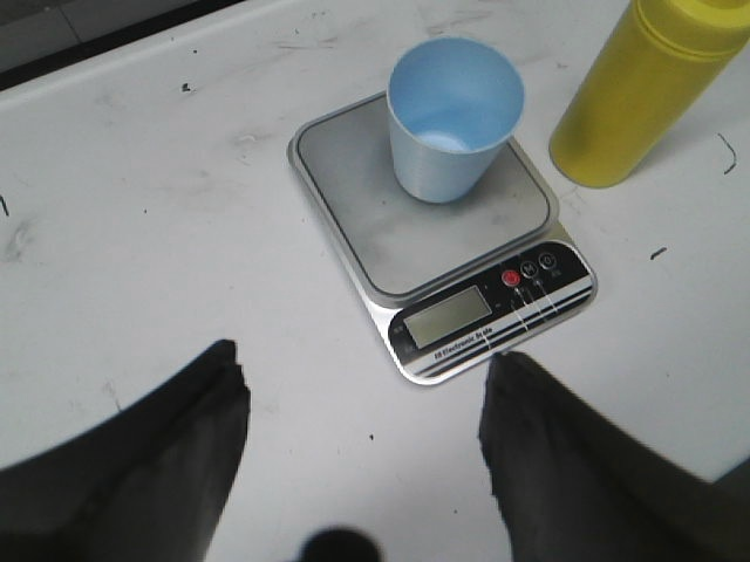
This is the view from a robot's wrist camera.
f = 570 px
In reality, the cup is 7cm wide.
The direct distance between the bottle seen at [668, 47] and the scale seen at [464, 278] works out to 17cm.
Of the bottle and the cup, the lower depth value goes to the bottle.
